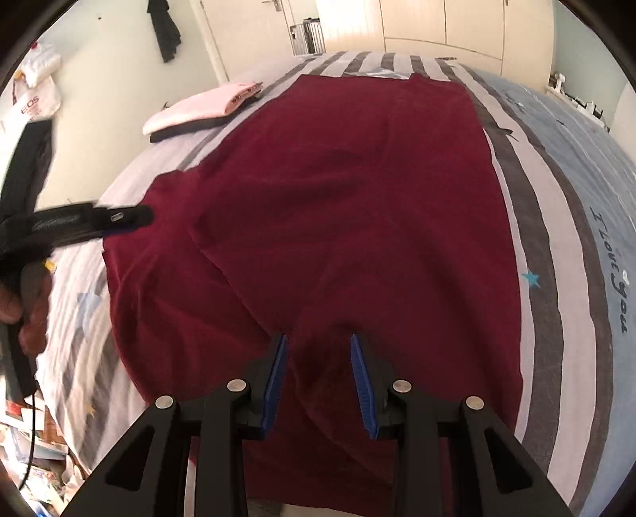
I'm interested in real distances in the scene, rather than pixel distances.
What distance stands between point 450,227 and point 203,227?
0.707 feet

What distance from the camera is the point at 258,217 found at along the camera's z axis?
0.204 metres

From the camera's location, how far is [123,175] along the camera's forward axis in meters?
0.363

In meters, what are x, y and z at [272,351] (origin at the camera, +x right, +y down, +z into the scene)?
(-0.018, 0.033, 0.094)

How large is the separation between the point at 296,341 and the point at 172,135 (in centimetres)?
52.7

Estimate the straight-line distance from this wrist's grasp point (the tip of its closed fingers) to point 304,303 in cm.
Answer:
3.1

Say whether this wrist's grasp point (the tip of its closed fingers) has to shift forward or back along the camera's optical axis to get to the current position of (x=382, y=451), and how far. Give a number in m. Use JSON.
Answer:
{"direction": "back", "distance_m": 0.030}

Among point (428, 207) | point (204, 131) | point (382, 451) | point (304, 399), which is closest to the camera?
point (382, 451)

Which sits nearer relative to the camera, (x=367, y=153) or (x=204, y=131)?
(x=367, y=153)

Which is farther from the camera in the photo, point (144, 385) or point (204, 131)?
point (204, 131)

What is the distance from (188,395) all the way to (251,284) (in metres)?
0.091

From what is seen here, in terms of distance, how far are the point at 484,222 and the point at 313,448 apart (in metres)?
0.211

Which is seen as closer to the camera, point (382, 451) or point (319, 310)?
point (382, 451)

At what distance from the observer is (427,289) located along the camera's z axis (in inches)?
5.85

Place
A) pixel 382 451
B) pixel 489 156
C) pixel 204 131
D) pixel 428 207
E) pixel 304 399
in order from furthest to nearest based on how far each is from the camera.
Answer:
pixel 204 131 > pixel 489 156 > pixel 428 207 > pixel 304 399 > pixel 382 451

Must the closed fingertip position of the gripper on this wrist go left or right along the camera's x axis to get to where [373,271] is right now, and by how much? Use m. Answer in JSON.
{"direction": "right", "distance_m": 0.036}

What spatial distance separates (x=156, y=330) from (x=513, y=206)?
340mm

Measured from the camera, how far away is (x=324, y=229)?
0.187 metres

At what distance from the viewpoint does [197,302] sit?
0.167m

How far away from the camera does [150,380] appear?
0.135m

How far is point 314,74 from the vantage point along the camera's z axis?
1.600ft

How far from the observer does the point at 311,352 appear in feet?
0.445

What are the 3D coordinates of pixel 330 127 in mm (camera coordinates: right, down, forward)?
(16, -189, 284)

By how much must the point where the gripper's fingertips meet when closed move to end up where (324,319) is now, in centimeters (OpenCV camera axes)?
(0.3, -0.7, 1.6)

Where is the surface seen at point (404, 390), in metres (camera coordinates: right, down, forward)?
(0.029, 0.040, 0.070)

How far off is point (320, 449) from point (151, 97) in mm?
2452

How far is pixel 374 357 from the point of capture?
91mm
